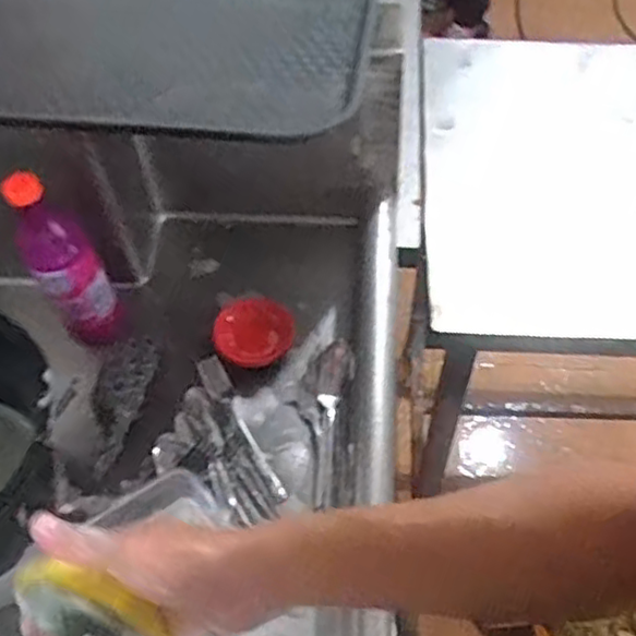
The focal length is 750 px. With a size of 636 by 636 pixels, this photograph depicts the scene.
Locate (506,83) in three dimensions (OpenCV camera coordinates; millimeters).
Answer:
(291, -358, 1185)

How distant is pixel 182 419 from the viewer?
774 mm

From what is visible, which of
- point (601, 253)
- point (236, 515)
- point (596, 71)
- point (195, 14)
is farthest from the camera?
point (601, 253)

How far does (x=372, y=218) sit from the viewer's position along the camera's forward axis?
36.35 inches

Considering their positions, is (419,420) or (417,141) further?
(419,420)

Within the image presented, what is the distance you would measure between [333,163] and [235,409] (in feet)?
0.991

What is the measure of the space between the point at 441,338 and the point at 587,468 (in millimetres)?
916

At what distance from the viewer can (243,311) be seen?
0.832 metres

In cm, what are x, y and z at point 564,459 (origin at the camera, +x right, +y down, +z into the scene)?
(55.2, 31.7, 163.5)

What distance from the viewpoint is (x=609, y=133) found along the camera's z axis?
114.4cm

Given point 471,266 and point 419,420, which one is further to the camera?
point 419,420

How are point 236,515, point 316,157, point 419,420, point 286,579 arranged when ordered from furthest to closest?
point 419,420 > point 316,157 > point 236,515 > point 286,579

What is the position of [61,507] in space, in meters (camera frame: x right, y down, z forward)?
(-0.242, 0.180, 0.707)

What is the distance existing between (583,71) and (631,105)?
0.095 metres

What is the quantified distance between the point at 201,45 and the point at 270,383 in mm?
342

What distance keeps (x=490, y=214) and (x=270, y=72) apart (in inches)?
27.31

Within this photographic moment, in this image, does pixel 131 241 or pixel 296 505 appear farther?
pixel 131 241

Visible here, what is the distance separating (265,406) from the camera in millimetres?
800

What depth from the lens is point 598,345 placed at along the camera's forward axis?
2.887 ft

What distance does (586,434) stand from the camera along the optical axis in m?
1.589

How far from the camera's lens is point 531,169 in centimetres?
124.3

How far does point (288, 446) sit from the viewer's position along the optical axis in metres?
0.770

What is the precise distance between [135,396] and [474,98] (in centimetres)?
73.0
